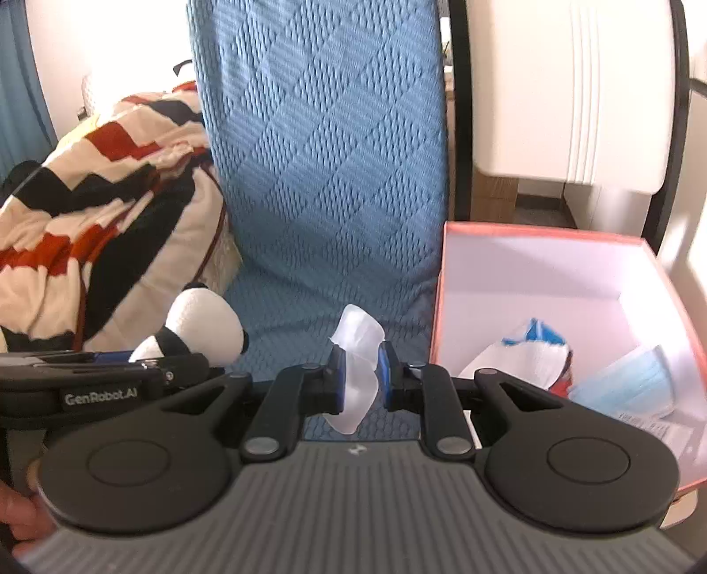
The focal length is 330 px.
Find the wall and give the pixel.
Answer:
(110,39)

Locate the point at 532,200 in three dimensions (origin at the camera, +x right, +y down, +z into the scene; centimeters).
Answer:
(72.1, -31.3, 122.0)

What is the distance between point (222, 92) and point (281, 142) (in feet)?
0.402

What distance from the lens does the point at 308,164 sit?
16.96 inches

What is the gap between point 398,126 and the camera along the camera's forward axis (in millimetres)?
364

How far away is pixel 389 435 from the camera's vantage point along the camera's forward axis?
1.024 feet

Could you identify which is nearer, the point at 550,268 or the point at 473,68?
the point at 473,68

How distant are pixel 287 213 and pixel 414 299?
230 mm

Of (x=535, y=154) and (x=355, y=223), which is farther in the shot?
(x=355, y=223)

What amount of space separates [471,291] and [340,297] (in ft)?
0.627

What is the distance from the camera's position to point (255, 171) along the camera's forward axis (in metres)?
0.458

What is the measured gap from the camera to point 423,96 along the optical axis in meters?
0.330

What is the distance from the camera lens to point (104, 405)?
8.9cm

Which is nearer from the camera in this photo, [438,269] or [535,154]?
[535,154]

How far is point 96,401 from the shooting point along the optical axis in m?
0.086

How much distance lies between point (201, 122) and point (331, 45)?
0.521m

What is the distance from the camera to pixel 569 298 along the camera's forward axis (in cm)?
41.7

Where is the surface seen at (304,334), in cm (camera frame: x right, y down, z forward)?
(-7.7, 8.2, 44.2)
